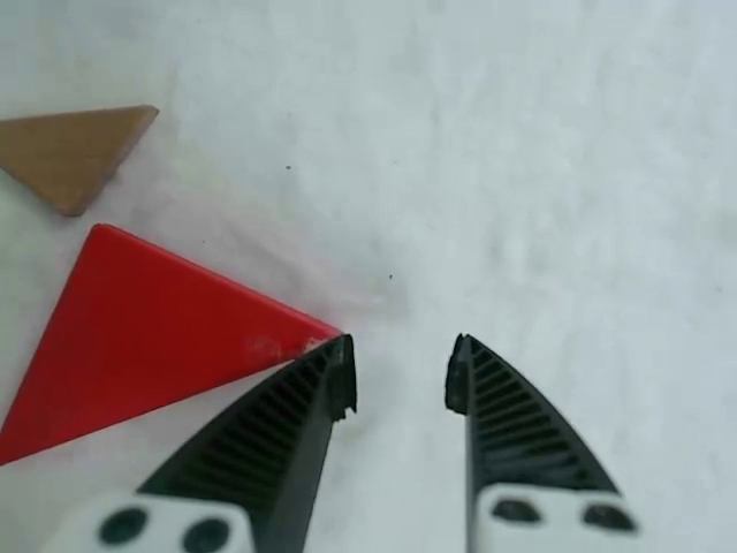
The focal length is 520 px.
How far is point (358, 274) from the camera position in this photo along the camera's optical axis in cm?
14.8

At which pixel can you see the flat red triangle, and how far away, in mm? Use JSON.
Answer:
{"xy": [138, 334], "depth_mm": 140}

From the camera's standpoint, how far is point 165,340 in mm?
141

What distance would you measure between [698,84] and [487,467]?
0.448 ft

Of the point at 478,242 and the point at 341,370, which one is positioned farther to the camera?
the point at 478,242

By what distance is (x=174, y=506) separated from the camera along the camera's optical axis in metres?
0.077

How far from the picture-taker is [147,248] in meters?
0.139

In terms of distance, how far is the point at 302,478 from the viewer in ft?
0.322

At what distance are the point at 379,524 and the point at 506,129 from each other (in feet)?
0.396

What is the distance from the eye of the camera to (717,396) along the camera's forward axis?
16.1 centimetres

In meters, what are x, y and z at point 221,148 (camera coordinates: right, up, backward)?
(-0.038, 0.033, -0.144)

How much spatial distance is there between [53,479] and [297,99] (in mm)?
125

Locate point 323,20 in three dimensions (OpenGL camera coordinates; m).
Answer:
(-0.011, 0.069, -0.145)

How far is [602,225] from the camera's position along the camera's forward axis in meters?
0.154

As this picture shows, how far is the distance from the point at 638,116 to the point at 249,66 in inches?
4.44

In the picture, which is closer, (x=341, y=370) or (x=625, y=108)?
(x=341, y=370)

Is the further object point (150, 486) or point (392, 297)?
point (392, 297)

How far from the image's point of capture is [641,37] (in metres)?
0.154
